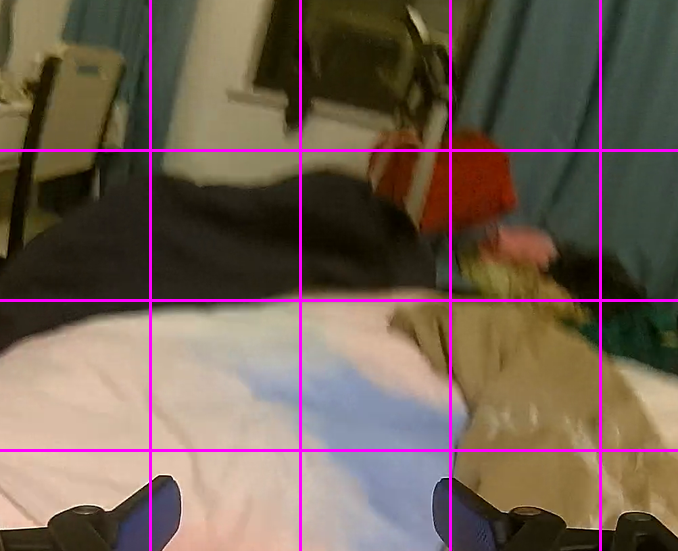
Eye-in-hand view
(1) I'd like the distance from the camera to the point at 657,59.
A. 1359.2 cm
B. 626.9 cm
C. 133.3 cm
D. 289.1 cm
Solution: C
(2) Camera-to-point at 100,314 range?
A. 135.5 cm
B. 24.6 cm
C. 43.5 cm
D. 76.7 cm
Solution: C
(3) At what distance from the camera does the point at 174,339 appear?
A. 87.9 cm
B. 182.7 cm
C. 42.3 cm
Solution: C
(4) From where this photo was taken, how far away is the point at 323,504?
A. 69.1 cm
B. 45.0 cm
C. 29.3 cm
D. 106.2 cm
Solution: C
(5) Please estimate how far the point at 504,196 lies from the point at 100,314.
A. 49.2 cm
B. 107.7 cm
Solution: B
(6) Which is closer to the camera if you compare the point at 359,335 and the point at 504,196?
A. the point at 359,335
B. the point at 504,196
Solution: A
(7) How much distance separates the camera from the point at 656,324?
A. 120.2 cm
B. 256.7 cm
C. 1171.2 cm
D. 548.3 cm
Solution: A
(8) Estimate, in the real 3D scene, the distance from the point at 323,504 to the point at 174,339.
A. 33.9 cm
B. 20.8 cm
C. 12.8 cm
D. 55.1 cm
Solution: B
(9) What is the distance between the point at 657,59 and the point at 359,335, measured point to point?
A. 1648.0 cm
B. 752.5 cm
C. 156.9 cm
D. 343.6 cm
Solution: C
